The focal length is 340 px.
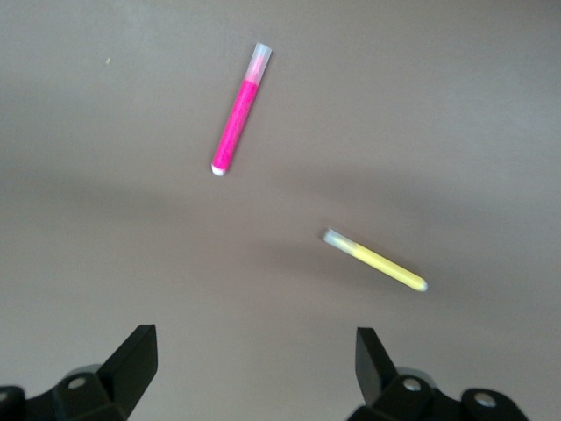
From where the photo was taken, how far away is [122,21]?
321 mm

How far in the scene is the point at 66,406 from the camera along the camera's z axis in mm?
96

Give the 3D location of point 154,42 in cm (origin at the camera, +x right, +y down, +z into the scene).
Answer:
(-12.4, -16.4, 32.7)

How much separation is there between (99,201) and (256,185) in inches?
6.91

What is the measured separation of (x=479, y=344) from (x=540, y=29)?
1.178 feet

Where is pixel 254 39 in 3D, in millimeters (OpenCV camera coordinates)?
(-27, -166, 326)

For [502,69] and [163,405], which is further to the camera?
[163,405]

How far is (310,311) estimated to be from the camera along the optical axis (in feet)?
1.361

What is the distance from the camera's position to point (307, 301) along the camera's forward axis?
0.410 meters

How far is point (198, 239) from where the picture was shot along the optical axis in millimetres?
387

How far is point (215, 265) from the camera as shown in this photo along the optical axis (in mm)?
397

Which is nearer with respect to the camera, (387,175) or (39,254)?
(387,175)

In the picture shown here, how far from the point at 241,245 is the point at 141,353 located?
10.12 inches

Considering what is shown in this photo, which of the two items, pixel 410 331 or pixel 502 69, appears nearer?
pixel 502 69

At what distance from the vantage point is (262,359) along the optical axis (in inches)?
17.15

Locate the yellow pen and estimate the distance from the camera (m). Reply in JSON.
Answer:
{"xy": [376, 261], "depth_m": 0.388}

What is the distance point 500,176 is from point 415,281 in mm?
148

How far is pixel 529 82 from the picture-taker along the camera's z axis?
0.336m
